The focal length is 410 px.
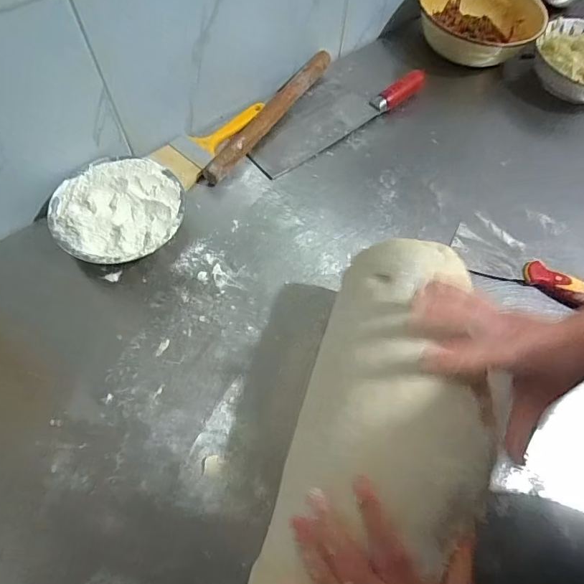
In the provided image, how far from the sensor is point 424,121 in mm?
638

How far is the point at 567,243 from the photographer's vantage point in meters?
0.557

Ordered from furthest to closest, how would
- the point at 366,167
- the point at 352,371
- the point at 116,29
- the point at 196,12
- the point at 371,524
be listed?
1. the point at 366,167
2. the point at 196,12
3. the point at 116,29
4. the point at 352,371
5. the point at 371,524

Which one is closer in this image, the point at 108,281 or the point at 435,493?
the point at 435,493

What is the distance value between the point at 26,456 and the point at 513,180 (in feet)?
2.319

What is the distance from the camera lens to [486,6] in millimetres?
737

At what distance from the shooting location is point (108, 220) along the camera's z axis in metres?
0.490

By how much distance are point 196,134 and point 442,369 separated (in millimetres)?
487

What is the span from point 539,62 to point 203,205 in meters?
0.600

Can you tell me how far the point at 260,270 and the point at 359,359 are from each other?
215mm

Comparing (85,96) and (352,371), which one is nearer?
(352,371)

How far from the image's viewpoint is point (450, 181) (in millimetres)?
599

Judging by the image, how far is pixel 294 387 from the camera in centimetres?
45.0

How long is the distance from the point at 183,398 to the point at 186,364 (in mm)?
37

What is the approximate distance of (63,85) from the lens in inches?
17.79

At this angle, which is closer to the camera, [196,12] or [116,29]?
[116,29]

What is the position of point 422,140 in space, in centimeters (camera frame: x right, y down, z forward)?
(19.9, -23.0, 63.0)

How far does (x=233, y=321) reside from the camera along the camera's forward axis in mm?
480

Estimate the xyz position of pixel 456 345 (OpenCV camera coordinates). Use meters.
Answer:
(0.120, 0.039, 0.300)

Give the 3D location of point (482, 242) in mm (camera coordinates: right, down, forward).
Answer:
(250, -64, 540)

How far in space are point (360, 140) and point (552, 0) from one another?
531 millimetres

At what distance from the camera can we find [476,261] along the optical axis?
1.727 ft

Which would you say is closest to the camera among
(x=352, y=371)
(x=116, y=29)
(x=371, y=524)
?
(x=371, y=524)
